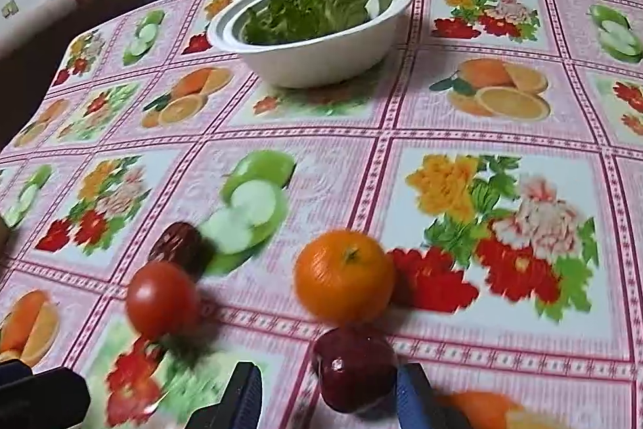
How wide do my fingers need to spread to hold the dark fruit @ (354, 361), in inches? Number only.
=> 0.9
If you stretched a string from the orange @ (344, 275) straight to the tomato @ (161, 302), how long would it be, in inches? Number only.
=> 2.8
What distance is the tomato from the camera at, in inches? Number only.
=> 5.8
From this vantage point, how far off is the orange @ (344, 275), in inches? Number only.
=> 5.2
